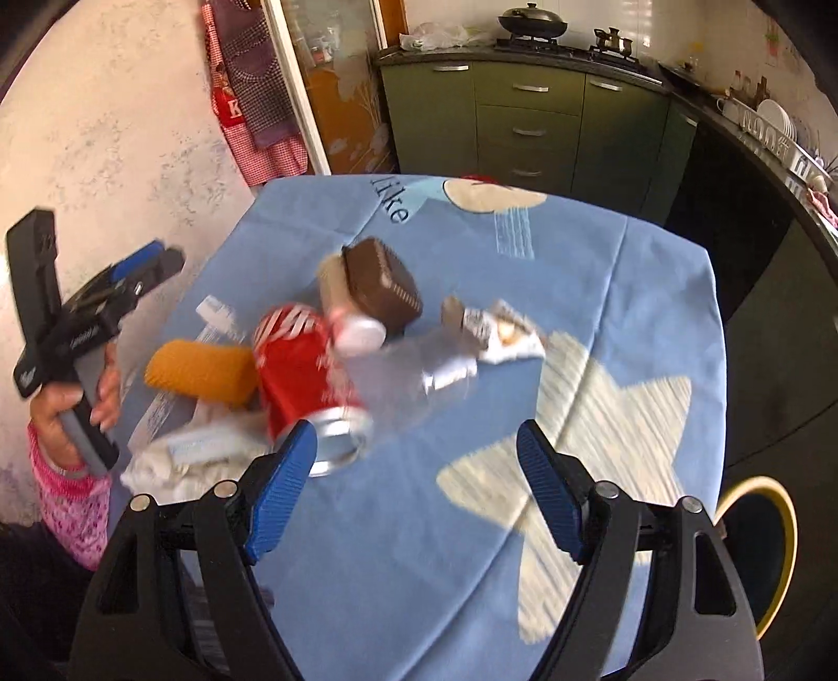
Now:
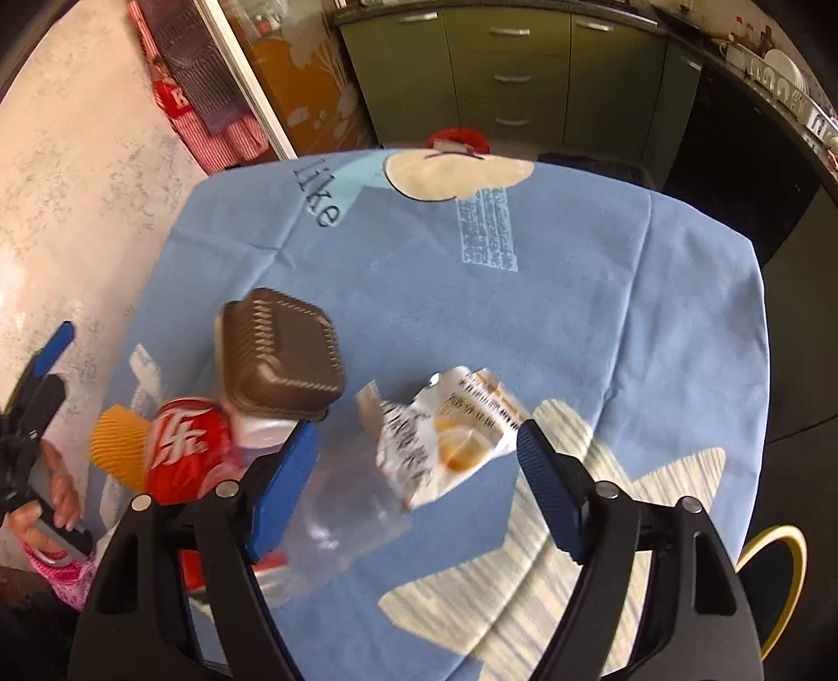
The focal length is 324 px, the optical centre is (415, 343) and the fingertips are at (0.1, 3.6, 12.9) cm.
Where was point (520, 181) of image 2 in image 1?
[537, 204]
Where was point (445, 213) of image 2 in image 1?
[486, 221]
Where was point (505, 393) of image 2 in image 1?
[529, 320]
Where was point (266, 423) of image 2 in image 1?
[370, 323]
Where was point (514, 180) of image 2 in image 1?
[533, 203]
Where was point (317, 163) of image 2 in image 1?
[390, 178]
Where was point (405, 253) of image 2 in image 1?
[457, 243]
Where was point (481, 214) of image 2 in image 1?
[510, 223]
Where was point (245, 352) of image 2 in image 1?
[367, 269]
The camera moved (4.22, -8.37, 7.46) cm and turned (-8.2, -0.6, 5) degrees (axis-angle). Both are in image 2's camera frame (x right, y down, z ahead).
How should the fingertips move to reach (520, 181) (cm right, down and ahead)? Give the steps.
Match in image 1: (537, 204)
Lens distortion: too large to triangulate
Depth by eye: about 20.2 cm
Right of the camera: about 7.5 cm
Down from the camera: about -11.6 cm
From the fingertips = (right, down, depth) - fingertips = (7.5, -11.6, 20.2) - (0.1, 3.6, 12.9) = (7.4, -15.2, 7.3) cm
Is that point where the fingertips would close? no
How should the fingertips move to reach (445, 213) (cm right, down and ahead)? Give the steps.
Match in image 1: (486, 221)
Lens distortion: too large to triangulate
Depth by eye: about 21.5 cm
Right of the camera: about 2.1 cm
Down from the camera: about -9.2 cm
From the fingertips = (right, down, depth) - fingertips = (2.1, -9.2, 21.5) - (0.1, 3.6, 12.9) = (2.0, -12.8, 8.6) cm
Is that point where the fingertips would close? no
